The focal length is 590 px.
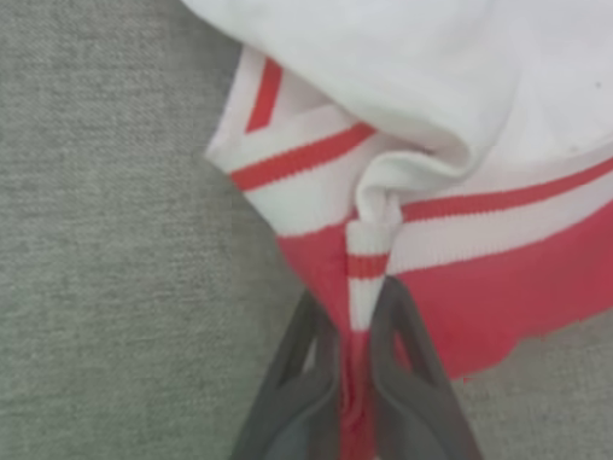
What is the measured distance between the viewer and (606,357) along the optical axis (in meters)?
0.138

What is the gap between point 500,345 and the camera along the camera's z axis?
12.6cm

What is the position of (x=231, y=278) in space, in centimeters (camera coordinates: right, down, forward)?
(-1.5, 1.0, 12.8)

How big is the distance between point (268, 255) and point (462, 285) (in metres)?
0.042

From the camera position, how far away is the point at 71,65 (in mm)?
134

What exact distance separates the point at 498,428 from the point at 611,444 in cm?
3.1

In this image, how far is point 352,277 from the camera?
0.320 ft

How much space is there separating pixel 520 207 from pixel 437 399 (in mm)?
60

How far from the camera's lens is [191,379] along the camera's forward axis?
0.404 ft

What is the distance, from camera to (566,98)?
0.412 feet

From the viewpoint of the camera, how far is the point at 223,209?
5.15 inches

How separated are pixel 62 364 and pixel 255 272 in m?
0.041

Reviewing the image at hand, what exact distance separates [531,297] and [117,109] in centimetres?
9.9

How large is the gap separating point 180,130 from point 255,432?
0.262 ft

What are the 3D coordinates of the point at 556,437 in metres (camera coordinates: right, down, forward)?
(0.060, 0.049, 0.133)

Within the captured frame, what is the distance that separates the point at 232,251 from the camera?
5.09 inches

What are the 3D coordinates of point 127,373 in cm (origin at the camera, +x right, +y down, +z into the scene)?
(-3.5, 2.8, 12.2)

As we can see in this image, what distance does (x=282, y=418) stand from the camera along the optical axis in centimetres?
7.3
